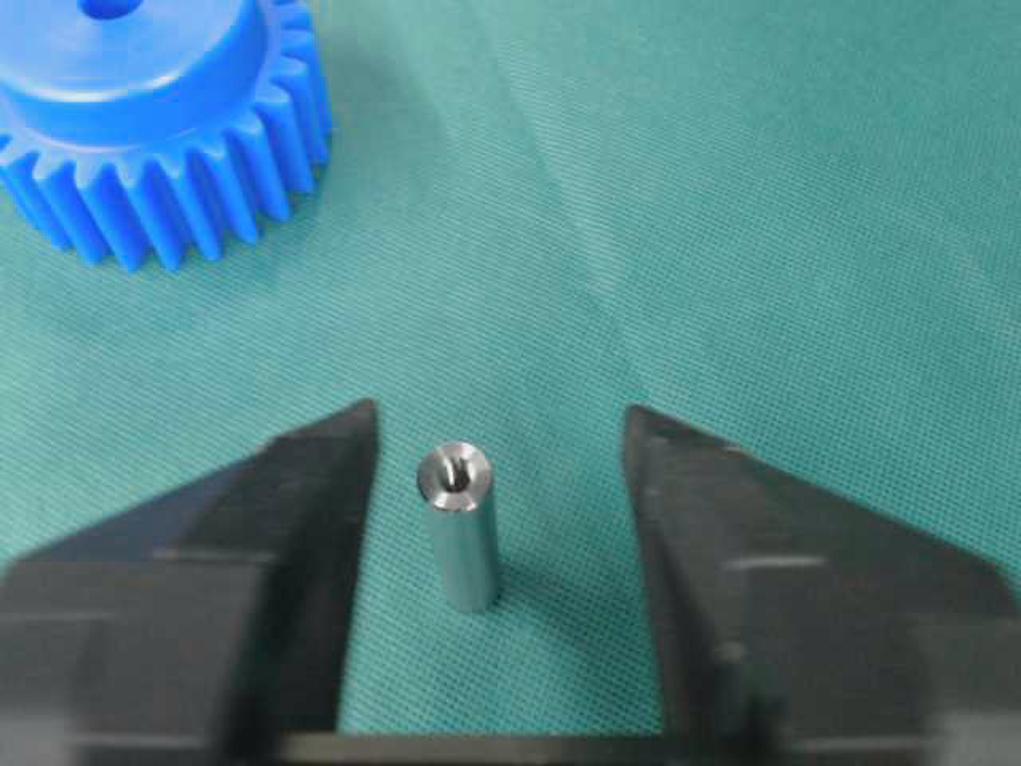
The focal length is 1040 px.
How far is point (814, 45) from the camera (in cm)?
26.7
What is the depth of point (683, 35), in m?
0.269
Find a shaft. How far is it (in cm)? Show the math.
Pixel: (461, 525)
Edge pixels: (430, 529), (495, 524)
Size in the image = √((495 - 430)² + (529 - 524)²) = 65 px
Physical size ≈ 1.0 cm
Distance = focal length × physical size / size in the image = 1040 × 1.0 / 65 = 16.0 cm
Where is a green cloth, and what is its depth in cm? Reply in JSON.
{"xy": [764, 206], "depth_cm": 24.1}
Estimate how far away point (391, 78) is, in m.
0.265
